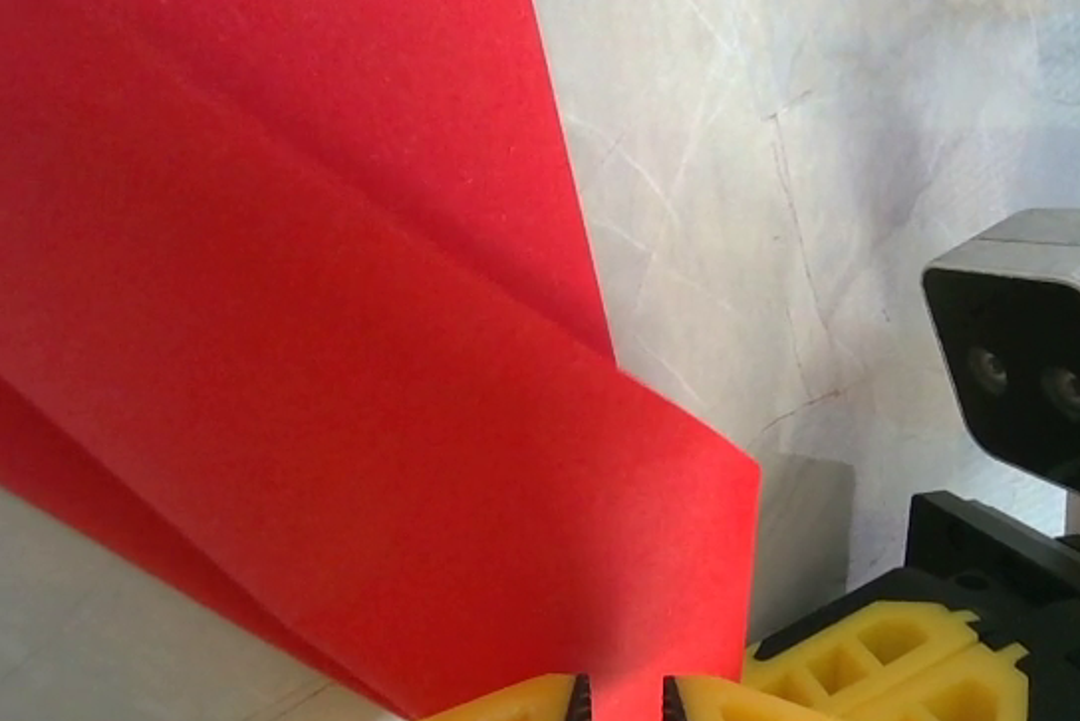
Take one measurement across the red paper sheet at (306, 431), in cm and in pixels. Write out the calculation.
Actual size ≈ 3.8 cm
Endpoints: (214, 567), (432, 247)
Apparent size = sqrt((432 - 214)^2 + (567 - 247)^2) = 387 px
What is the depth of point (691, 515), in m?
0.115
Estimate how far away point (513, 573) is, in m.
0.098
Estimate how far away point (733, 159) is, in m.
0.119
